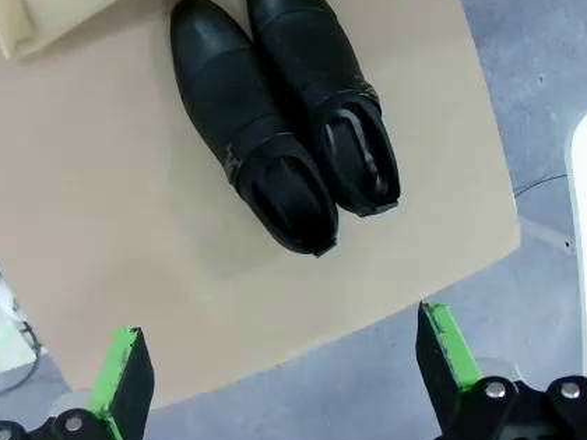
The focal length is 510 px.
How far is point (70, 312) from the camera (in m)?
0.526
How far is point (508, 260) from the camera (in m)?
1.619
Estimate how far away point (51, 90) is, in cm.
48.3
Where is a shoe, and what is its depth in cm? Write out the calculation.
Position in the image: (224, 91)
Edges: (179, 3), (311, 253)
Size in pixels = √((311 − 179)² + (253 − 3)²) = 283 px
Physical size ≈ 26.2 cm
Distance from the camera = focal length × physical size ÷ size in pixels = 510 × 26.2 ÷ 283 = 47.2 cm
